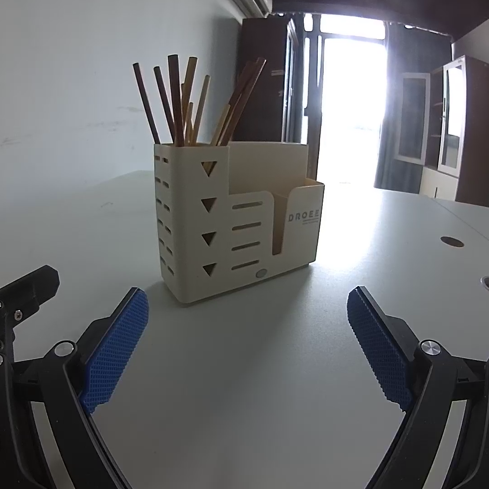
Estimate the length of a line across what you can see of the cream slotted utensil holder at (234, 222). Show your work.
Actual size: about 17.0 cm
Edge pixels: (237, 142), (244, 286)
Apparent size = sqrt((244 - 237)^2 + (286 - 142)^2) = 144 px
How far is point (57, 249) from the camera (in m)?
0.385
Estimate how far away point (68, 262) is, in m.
0.352
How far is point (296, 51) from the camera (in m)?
2.670
